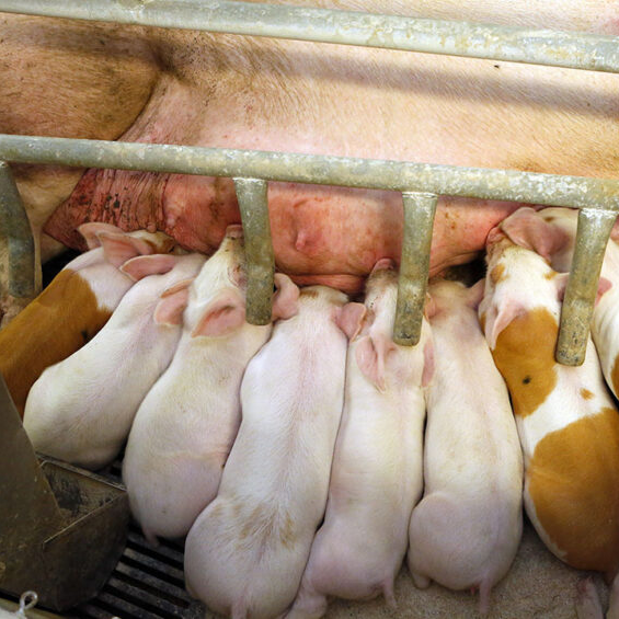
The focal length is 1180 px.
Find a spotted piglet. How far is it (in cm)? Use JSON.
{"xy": [561, 419], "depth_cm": 121.9}
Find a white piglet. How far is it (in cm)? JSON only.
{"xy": [467, 456], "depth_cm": 120.4}
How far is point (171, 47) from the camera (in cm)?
136.9
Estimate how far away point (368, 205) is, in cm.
134.4
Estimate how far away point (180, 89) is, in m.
1.40
